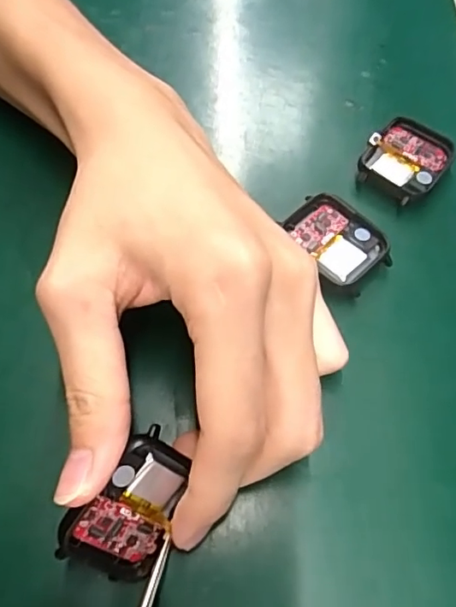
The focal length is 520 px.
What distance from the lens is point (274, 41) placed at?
300 millimetres

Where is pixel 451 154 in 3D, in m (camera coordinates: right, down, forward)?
(0.109, -0.073, 0.251)

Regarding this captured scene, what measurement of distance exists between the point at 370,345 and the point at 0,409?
0.490 ft

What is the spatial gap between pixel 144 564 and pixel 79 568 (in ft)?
0.083

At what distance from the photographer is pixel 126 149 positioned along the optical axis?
0.610 ft

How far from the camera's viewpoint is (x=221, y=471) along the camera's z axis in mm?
152

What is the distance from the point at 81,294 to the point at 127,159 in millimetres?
53

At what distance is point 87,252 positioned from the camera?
16.6 centimetres

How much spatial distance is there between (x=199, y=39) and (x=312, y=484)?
250mm

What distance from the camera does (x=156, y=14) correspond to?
1.005ft

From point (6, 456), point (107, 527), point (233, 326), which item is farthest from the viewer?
point (6, 456)

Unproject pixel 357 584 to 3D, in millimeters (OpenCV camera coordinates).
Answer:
(44, 96, 176)

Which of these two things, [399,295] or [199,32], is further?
[199,32]

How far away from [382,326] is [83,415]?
0.415 ft

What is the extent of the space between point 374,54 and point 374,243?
133 mm

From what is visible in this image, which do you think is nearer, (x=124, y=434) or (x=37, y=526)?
(x=124, y=434)

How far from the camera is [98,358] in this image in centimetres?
16.2

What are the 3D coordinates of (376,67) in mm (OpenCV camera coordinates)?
(83, -132, 290)

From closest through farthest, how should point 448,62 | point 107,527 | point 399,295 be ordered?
point 107,527 → point 399,295 → point 448,62

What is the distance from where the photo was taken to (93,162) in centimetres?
18.4

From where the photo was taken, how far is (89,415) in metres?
0.159

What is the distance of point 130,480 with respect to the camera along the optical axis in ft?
0.541

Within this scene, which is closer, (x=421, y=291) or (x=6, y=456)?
(x=6, y=456)
